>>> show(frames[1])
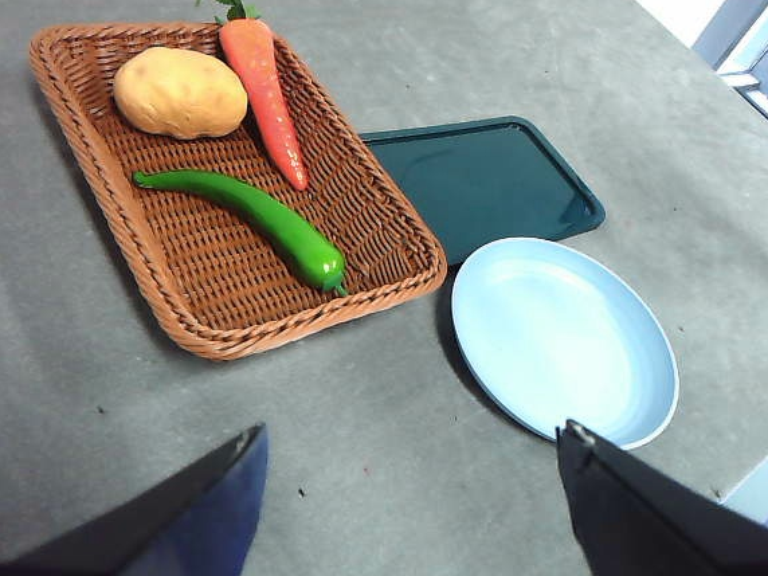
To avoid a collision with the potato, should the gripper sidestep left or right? Right
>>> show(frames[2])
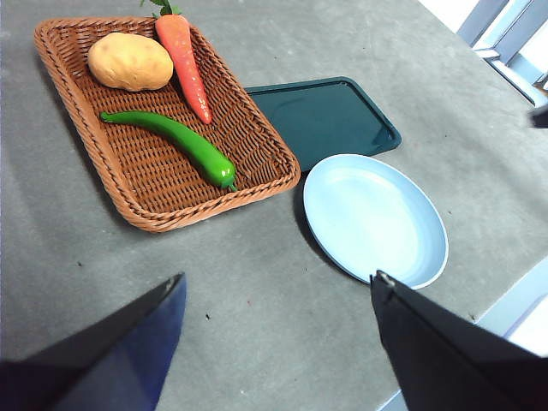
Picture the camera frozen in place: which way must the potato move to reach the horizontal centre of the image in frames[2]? Right
